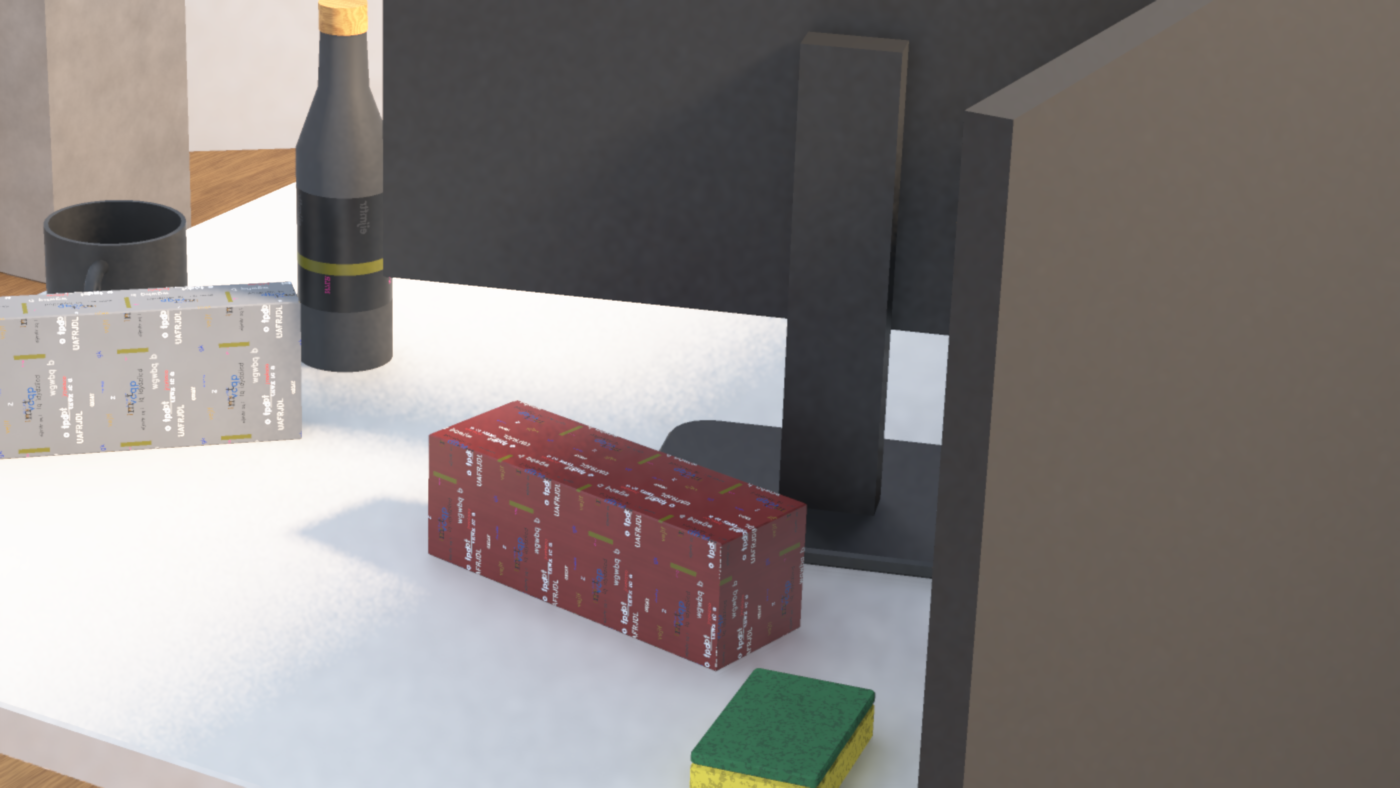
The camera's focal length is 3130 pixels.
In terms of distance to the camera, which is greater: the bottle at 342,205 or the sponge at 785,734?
bottle

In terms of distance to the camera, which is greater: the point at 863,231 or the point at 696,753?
point at 863,231

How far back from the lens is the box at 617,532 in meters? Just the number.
1.62

